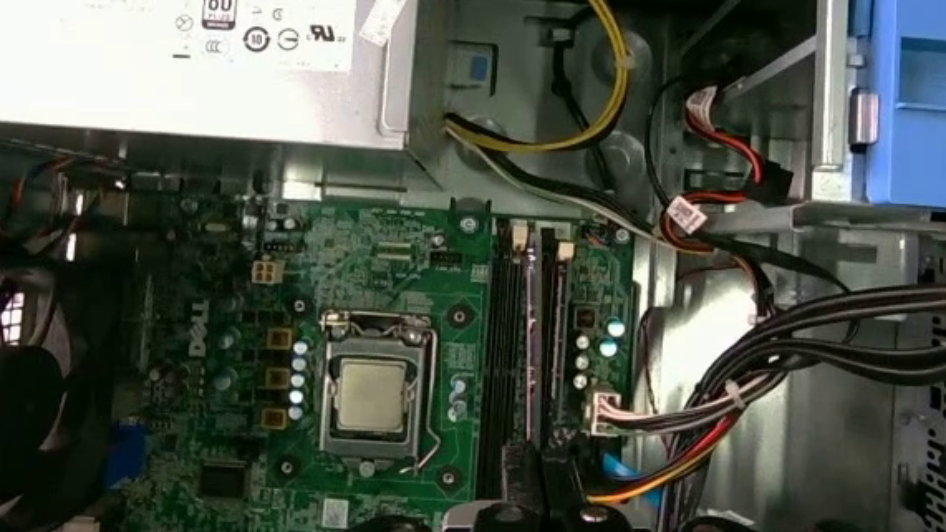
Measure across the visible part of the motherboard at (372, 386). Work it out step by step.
True size ≈ 20.5 cm
Opposite edges: (142, 374), (584, 398)
Size in pixels = sqrt((584 - 142)^2 + (398 - 374)^2) = 443 px
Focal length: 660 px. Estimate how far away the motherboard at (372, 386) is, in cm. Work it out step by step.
Distance from the camera = focal length * true size / size in pixels = 660 * 20.5 / 443 = 30.5 cm
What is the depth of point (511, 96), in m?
0.326
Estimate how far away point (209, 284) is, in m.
0.308
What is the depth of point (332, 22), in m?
0.171
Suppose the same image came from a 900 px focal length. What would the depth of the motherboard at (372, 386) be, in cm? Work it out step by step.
Distance from the camera = focal length * true size / size in pixels = 900 * 20.5 / 443 = 41.6 cm
